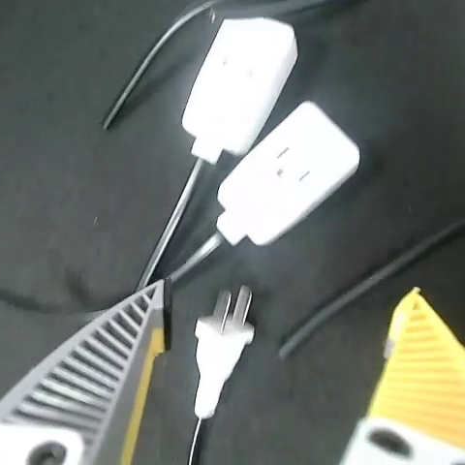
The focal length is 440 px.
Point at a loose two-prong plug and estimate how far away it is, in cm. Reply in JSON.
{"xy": [220, 348], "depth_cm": 17.4}
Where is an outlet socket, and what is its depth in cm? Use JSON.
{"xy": [287, 185], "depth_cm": 16.3}
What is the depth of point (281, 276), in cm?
17.9
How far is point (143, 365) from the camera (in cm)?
10.3
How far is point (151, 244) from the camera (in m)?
0.20
